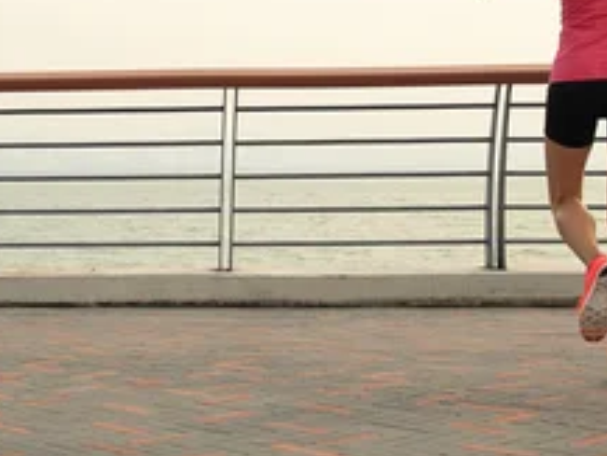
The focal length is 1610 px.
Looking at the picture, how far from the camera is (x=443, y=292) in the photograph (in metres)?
8.97

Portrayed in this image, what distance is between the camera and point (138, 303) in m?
8.89

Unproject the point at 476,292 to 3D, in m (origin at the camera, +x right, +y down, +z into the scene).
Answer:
(0.94, 0.35, 8.95)

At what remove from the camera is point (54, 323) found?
8015 mm

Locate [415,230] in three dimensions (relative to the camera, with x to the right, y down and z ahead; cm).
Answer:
(299, 7, 4400)

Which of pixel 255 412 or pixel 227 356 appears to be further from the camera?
pixel 227 356

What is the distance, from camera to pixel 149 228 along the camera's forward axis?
144ft

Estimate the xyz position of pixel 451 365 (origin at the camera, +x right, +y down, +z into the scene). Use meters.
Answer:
(0.58, 0.54, 6.48)

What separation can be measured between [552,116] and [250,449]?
209 centimetres

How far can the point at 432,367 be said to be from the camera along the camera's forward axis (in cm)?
640

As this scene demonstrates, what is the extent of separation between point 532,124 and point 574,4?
11.5 ft

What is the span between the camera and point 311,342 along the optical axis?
7.28 metres

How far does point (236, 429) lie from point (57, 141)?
4764 millimetres

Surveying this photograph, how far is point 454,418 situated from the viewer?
5.18 metres

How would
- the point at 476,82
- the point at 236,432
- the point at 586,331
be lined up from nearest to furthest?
the point at 236,432
the point at 586,331
the point at 476,82

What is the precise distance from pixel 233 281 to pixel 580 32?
338 cm

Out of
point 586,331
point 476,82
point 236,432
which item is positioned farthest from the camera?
point 476,82

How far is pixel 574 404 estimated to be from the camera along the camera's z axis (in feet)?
18.0

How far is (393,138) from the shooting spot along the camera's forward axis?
30.5ft

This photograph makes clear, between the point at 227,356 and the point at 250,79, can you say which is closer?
the point at 227,356

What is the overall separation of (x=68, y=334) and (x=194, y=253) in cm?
2600

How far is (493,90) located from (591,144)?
3.22 meters

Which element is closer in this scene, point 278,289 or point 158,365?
point 158,365
